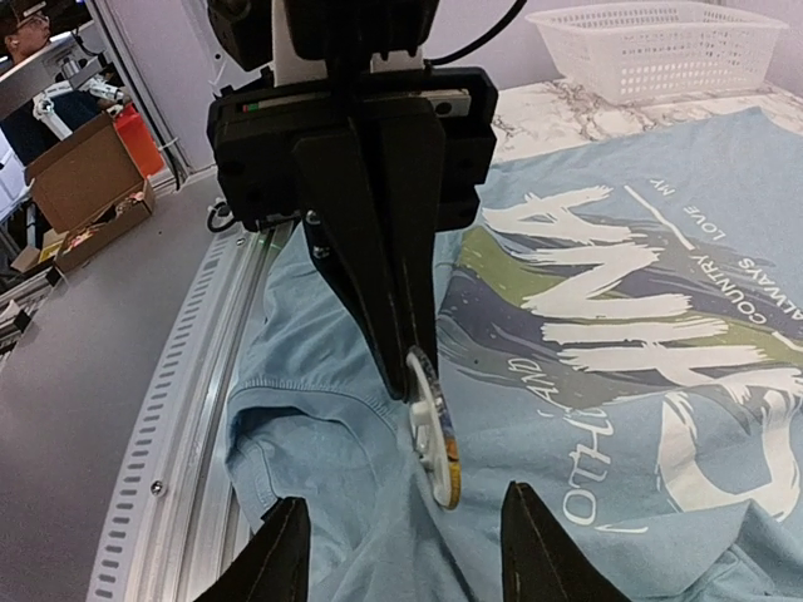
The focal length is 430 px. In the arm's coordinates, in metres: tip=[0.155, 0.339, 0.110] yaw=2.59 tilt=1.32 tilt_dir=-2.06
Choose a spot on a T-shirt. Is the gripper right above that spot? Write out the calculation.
T-shirt: at (620, 322)
Going straight down, the gripper lands at: (452, 585)
Error right in the picture ~ 0.115 m
Error up in the picture ~ 0.128 m
Picture right, in the arm's axes = (cos(yaw), sin(yaw)) = (cos(2.59), sin(2.59)) = (-0.852, 0.524)
Picture up, in the arm's axes = (-sin(yaw), cos(yaw)) = (-0.524, -0.852)
Move = error right * picture right + error up * picture up = 0.115 * (-0.852, 0.524) + 0.128 * (-0.524, -0.852) = (-0.165, -0.049) m
Target = tip + move = (0.155, 0.339) + (-0.165, -0.049) = (-0.010, 0.290) m
Distance to move = sqrt((-0.165)**2 + (-0.049)**2) = 0.172 m
Lined up (within 0.02 m)? 0.172 >= 0.02, so no
